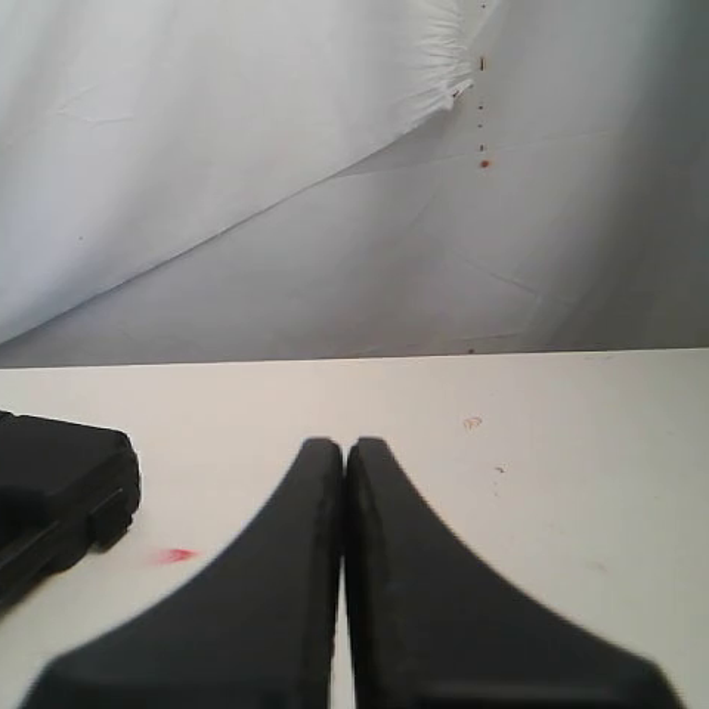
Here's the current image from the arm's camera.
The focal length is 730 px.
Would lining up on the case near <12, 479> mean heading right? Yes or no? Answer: No.
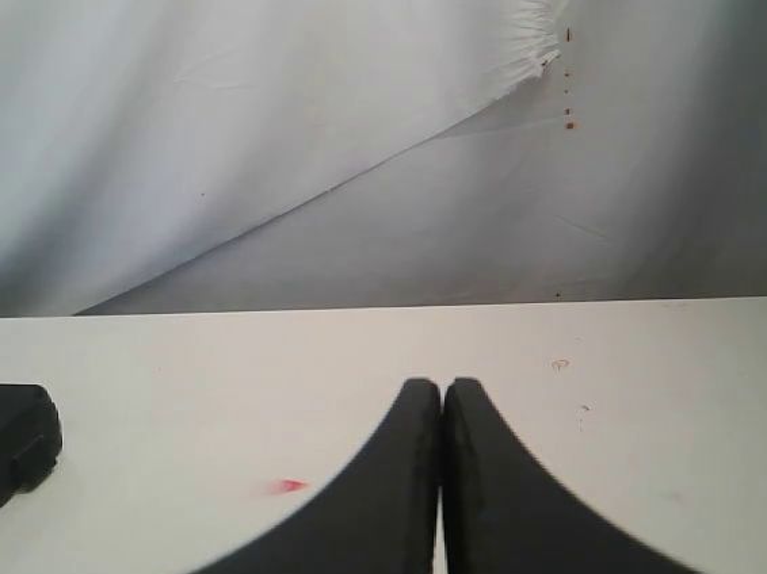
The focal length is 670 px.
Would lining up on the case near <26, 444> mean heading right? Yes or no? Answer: No.
